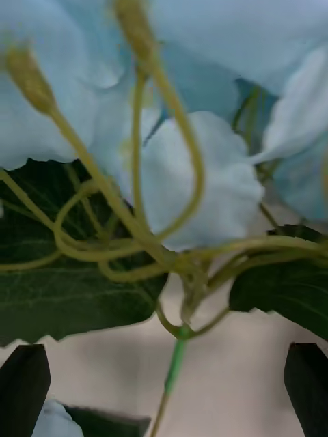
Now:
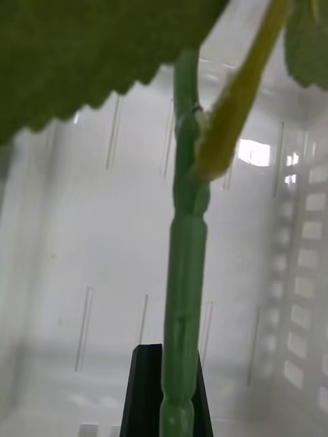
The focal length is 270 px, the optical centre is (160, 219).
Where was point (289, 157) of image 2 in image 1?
out of view
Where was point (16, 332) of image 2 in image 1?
out of view
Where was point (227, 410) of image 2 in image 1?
out of view
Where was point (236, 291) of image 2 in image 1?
out of view
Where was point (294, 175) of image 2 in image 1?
out of view
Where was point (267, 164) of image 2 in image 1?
out of view
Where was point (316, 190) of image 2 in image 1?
out of view
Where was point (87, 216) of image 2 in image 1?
out of view
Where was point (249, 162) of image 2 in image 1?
out of view
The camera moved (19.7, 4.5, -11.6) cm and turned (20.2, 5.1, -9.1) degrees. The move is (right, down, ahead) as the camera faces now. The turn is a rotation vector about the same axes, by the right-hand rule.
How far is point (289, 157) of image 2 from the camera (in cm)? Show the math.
In image 1: out of view, so can't triangulate
Depth ~ 25.8 cm
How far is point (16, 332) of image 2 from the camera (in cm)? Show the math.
In image 1: out of view, so can't triangulate
Depth ~ 22.8 cm
